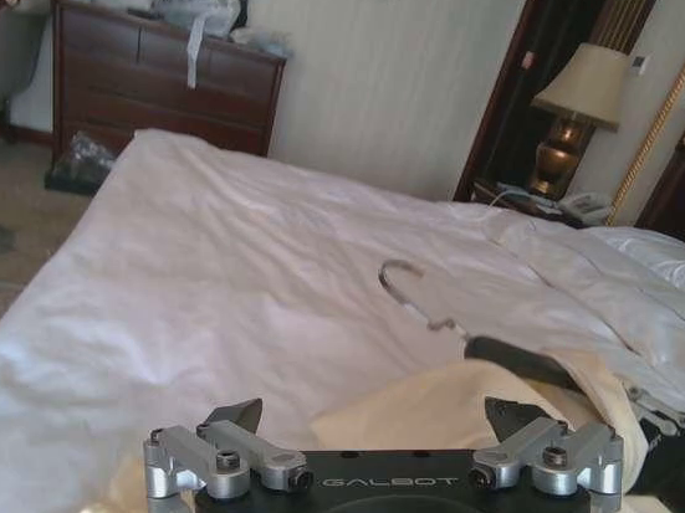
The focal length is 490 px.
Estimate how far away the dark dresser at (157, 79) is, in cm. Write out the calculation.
Real size ≈ 118.8 cm
Opposite edges: (54, 79), (281, 79)
Apparent size = 281 − 54 = 227 px
Depth = focal length × real size / apparent size = 490 × 118.8 / 227 = 256.4 cm
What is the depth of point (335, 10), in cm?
311.9
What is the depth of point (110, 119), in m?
2.683
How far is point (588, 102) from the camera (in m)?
2.268
